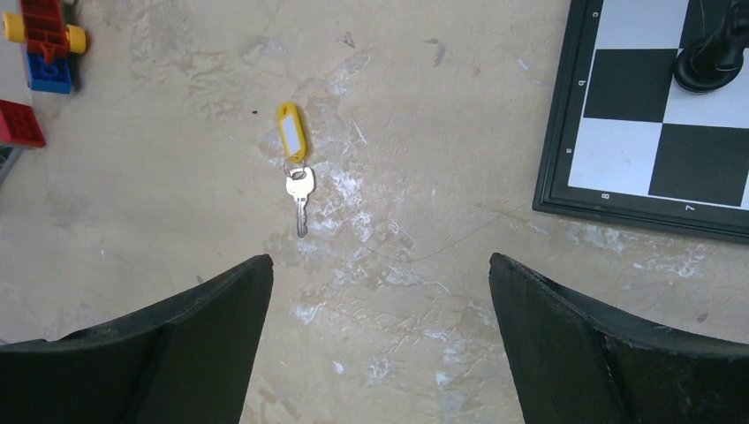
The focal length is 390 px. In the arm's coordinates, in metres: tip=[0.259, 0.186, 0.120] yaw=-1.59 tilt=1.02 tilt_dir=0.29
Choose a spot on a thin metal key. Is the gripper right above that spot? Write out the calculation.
Thin metal key: pixel (300, 178)
Spot straight below the gripper: (453, 279)
Error right in the picture ~ -0.114 m
Error up in the picture ~ 0.075 m
Picture right, in the arm's axes = (cos(yaw), sin(yaw)) = (cos(-1.59), sin(-1.59)) = (-0.019, -1.000)
Picture up, in the arm's axes = (-sin(yaw), cos(yaw)) = (1.000, -0.019)
Move = error right * picture right + error up * picture up = -0.114 * (-0.019, -1.000) + 0.075 * (1.000, -0.019) = (0.077, 0.113) m
New position = tip + move = (0.259, 0.186) + (0.077, 0.113) = (0.336, 0.299) m
Distance to move = sqrt(0.077**2 + 0.113**2) = 0.137 m
Lined up (within 0.02 m)? 0.137 >= 0.02, so no
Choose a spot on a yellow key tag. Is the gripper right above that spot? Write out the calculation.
Yellow key tag: pixel (290, 124)
Spot straight below the gripper: (453, 279)
Error right in the picture ~ -0.120 m
Error up in the picture ~ 0.117 m
Picture right, in the arm's axes = (cos(yaw), sin(yaw)) = (cos(-1.59), sin(-1.59)) = (-0.019, -1.000)
Picture up, in the arm's axes = (-sin(yaw), cos(yaw)) = (1.000, -0.019)
Move = error right * picture right + error up * picture up = -0.120 * (-0.019, -1.000) + 0.117 * (1.000, -0.019) = (0.119, 0.118) m
New position = tip + move = (0.259, 0.186) + (0.119, 0.118) = (0.378, 0.304) m
Distance to move = sqrt(0.119**2 + 0.118**2) = 0.168 m
Lined up (within 0.02 m)? 0.168 >= 0.02, so no
